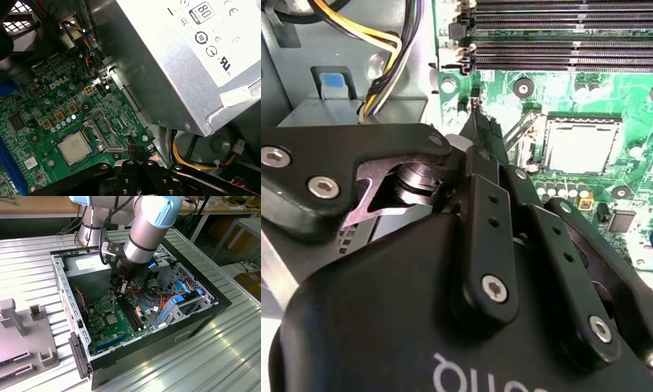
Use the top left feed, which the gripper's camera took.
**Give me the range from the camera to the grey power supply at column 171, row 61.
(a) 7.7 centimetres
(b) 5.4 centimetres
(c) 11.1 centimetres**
a

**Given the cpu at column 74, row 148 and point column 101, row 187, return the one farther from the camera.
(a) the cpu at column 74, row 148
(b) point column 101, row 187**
a

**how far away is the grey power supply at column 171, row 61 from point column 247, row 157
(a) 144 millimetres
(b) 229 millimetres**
b

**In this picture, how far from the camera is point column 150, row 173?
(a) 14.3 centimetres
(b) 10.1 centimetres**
b

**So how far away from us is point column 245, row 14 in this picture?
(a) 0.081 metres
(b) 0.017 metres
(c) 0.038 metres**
a

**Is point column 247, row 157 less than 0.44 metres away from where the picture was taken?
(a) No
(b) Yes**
b

